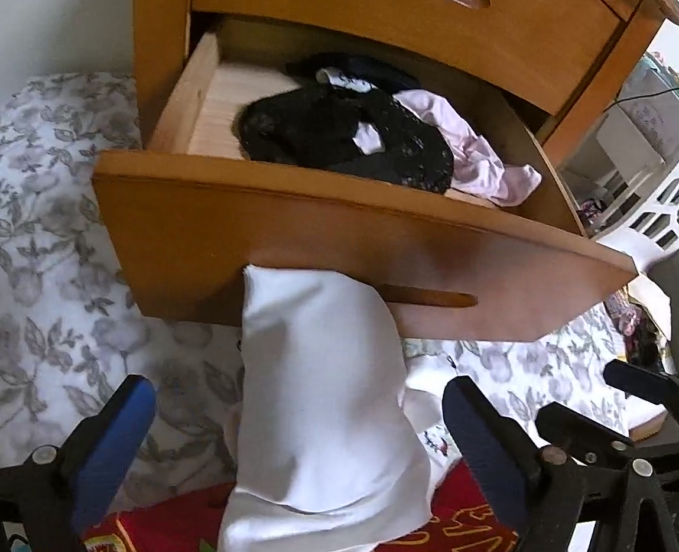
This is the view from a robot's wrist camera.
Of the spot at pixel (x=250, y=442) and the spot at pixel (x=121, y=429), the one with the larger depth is the spot at pixel (x=250, y=442).
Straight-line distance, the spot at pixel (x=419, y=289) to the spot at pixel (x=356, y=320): 0.056 m.
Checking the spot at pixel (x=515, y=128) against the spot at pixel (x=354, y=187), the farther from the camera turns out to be the spot at pixel (x=515, y=128).
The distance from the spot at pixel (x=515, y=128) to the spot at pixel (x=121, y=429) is 0.453 m.
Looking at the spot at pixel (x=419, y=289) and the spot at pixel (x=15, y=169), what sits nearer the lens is the spot at pixel (x=419, y=289).
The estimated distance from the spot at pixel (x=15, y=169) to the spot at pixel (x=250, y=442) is 0.553 m.
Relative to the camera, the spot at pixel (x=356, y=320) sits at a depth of 0.190 m.
